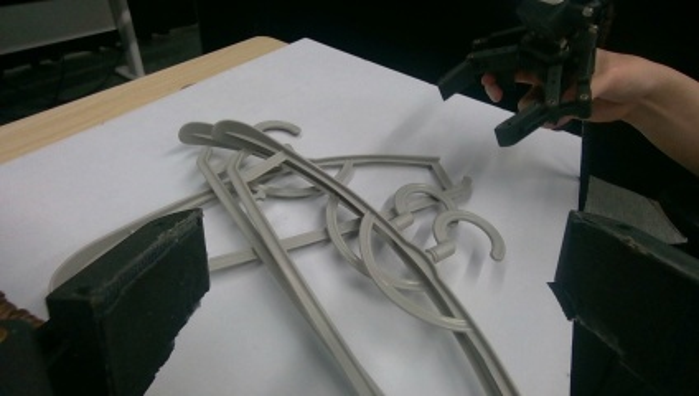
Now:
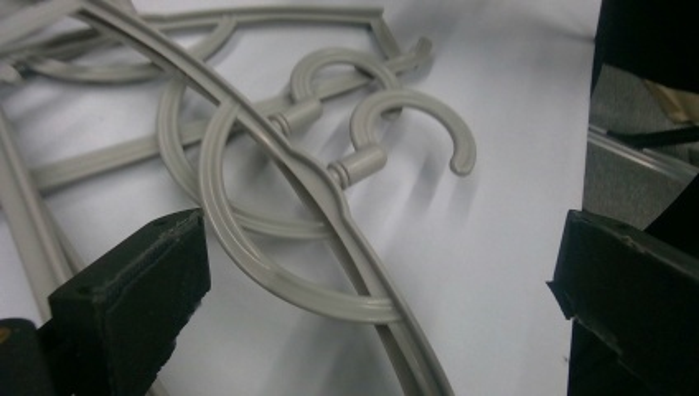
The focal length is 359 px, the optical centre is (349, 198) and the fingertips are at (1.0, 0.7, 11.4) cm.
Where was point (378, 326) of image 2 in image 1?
[457, 334]
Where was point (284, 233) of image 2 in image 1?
[401, 286]
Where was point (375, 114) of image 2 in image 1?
[446, 223]
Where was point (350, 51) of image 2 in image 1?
[424, 185]
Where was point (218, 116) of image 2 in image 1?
[366, 217]
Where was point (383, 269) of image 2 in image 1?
[461, 304]
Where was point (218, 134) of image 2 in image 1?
[367, 227]
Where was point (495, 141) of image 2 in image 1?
[516, 242]
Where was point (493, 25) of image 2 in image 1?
[510, 168]
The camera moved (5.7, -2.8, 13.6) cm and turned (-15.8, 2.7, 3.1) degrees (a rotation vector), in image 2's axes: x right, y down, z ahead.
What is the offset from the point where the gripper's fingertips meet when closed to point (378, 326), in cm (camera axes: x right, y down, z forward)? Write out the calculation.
Same point in image 1: (457, 334)
Lens distortion: small
With the camera's turn undone = (457, 334) rotated by (15.8, -2.7, -3.1) degrees = (437, 223)
Disparity in y = 223 − 326 = -103 px
Pixels from centre = 223 − 198 = 25 px
Depth = (focal length × move down − pixels from centre × move ahead) ÷ disparity = (359 × (-2.8) − 25 × 13.6) ÷ (-103) = (-1005.2 − 340) ÷ (-103) = -1345.2 ÷ (-103) = 13.1 cm
Right of the camera = (x − centre x) × depth ÷ focal length = (378 − 349) × 13.1 ÷ 359 = 1.1 cm
Down from the camera = (y − centre y) × depth ÷ focal length = (326 − 198) × 13.1 ÷ 359 = 4.7 cm
From the fingertips = (right, down, depth) − fingertips = (1.1, 4.7, 13.1) − (1.0, 0.7, 11.4) = (0.1, 4.0, 1.7) cm
Would closing now pinch that exact spot? no
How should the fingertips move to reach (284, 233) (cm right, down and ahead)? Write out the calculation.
Same point in image 1: (401, 286)
Lens distortion: small
With the camera's turn undone = (401, 286) rotated by (15.8, -2.7, -3.1) degrees = (384, 183)
Disparity in x = 384 − 284 = 100 px
Pixels from centre = 384 − 349 = 35 px
Depth = (focal length × move right − pixels from centre × move ahead) ÷ disparity = (359 × 5.7 − 35 × 13.6) ÷ 100 = (2046.3 − 476) ÷ 100 = 1570.3 ÷ 100 = 15.7 cm
Right of the camera = (x − centre x) × depth ÷ focal length = (284 − 349) × 15.7 ÷ 359 = -2.8 cm
Down from the camera = (y − centre y) × depth ÷ focal length = (233 − 198) × 15.7 ÷ 359 = 1.5 cm
From the fingertips = (right, down, depth) − fingertips = (-2.8, 1.5, 15.7) − (1.0, 0.7, 11.4) = (-3.8, 0.8, 4.3) cm
Would closing now pinch that exact spot? no
